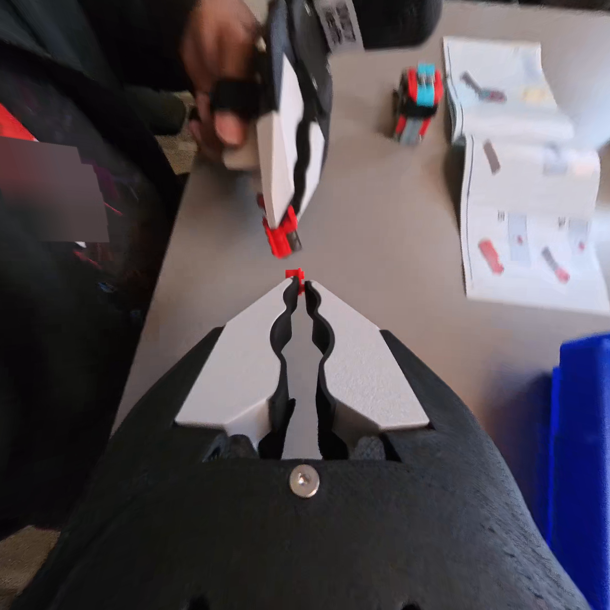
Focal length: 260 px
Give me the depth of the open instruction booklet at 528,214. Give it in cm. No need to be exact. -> 25
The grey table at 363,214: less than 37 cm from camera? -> Yes
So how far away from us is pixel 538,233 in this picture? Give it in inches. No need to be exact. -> 10
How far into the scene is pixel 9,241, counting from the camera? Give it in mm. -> 157
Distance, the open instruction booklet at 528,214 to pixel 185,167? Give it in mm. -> 1408
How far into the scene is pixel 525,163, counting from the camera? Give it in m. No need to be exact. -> 0.25
